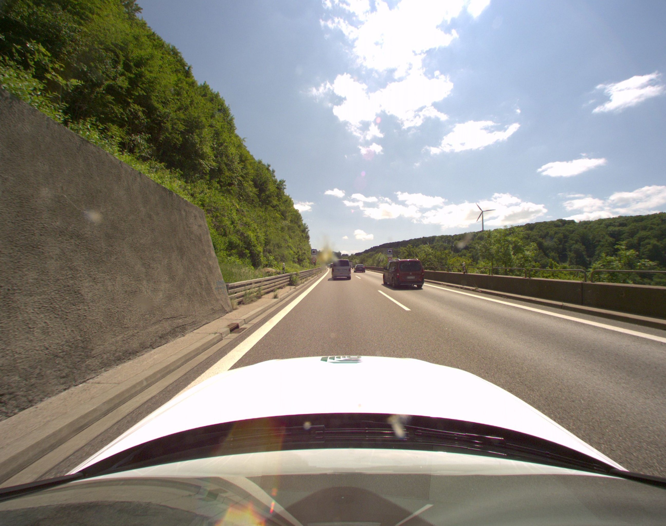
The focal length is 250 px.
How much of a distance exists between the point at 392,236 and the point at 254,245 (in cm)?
2522

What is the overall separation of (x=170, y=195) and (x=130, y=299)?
2940mm

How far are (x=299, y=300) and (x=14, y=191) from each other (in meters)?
8.22

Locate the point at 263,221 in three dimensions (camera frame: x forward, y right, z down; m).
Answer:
(26.71, -7.91, -4.21)

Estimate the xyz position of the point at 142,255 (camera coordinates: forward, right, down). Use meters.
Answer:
(4.53, -3.56, -0.11)

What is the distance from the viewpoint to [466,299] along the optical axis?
1029 cm

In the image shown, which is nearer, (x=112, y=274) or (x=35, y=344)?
(x=35, y=344)

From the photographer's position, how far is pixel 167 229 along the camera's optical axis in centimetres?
554

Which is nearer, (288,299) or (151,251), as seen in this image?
(151,251)

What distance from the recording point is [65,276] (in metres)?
3.18

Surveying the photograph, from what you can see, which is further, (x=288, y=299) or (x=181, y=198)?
(x=288, y=299)

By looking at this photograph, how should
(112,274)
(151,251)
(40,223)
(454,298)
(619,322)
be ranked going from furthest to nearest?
(454,298), (619,322), (151,251), (112,274), (40,223)

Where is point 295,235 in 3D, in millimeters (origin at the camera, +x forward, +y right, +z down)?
(59033, -9938, -6043)

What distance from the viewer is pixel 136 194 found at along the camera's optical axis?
4.80 metres

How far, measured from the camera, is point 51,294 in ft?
9.76

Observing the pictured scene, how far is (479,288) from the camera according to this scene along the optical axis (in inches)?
507

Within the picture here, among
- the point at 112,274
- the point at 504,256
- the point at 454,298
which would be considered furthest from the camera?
the point at 504,256

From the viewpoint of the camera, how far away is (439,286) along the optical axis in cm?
1560

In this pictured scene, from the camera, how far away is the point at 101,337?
341 cm

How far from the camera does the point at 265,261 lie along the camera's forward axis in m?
21.4

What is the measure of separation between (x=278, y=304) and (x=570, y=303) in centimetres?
981

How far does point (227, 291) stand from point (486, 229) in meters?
25.5

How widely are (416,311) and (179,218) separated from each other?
23.0ft
